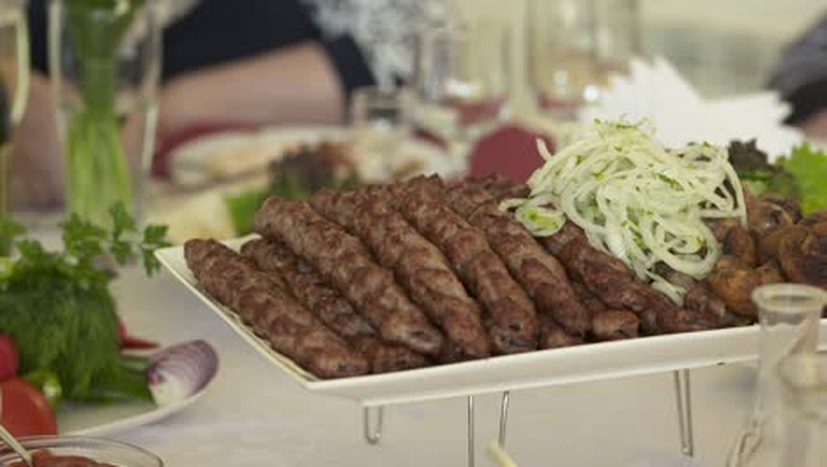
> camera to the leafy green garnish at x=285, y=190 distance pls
1.81 meters
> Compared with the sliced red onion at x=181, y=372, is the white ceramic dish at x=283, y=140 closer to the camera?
no
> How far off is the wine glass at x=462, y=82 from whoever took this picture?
1.95 meters
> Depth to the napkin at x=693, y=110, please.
1.77 meters
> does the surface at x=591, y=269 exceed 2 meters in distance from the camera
no
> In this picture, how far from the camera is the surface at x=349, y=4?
2.53 meters
